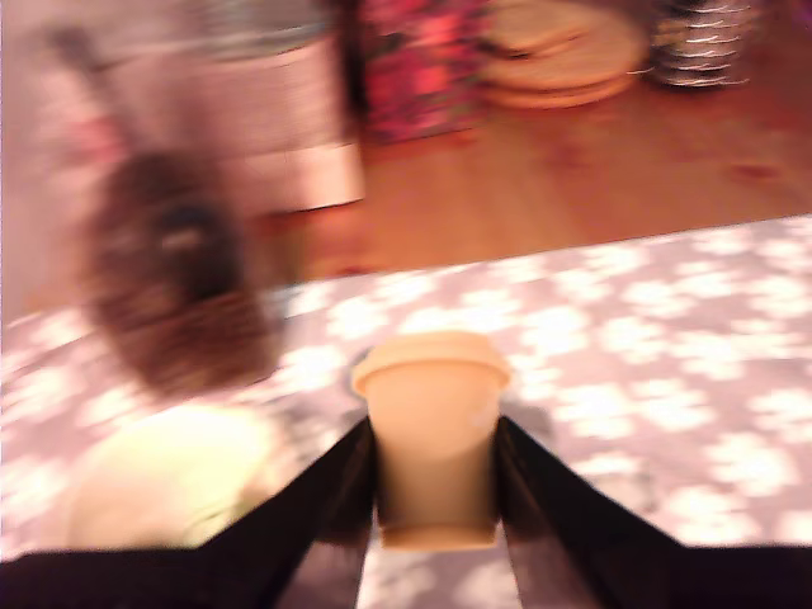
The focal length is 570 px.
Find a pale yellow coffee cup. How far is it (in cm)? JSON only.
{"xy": [433, 386], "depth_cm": 11.7}
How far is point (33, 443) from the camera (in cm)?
29.9
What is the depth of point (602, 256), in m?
0.385
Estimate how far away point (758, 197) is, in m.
0.425
